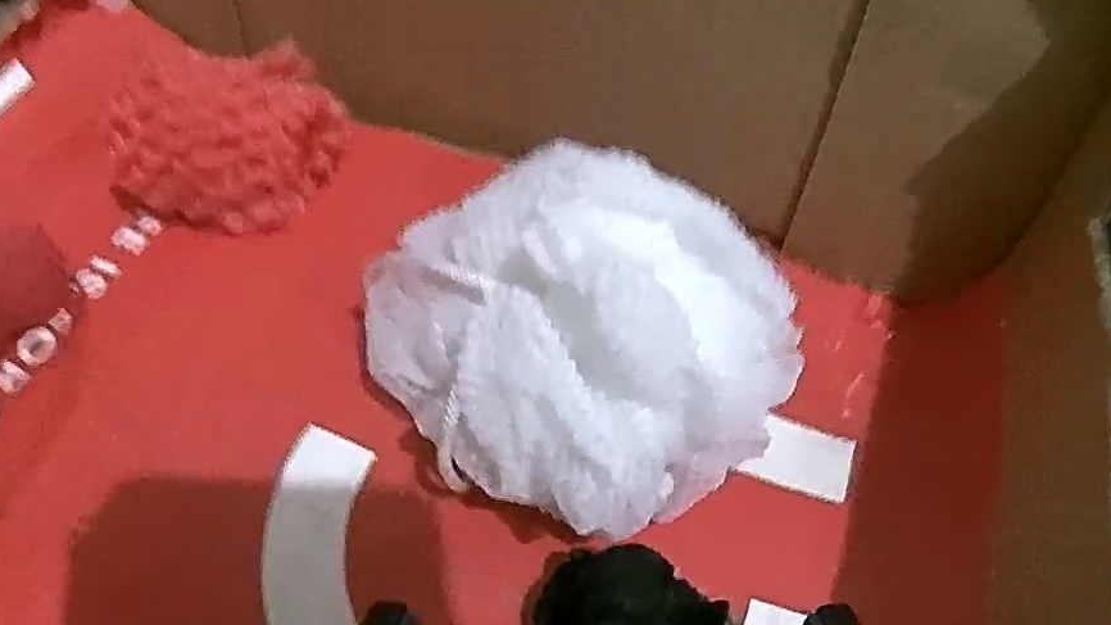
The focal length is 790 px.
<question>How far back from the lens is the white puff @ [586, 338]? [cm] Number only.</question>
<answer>15</answer>
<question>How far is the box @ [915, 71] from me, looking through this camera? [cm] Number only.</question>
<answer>19</answer>
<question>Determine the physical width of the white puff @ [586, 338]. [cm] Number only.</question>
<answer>8</answer>
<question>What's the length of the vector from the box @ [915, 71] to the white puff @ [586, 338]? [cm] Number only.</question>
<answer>12</answer>
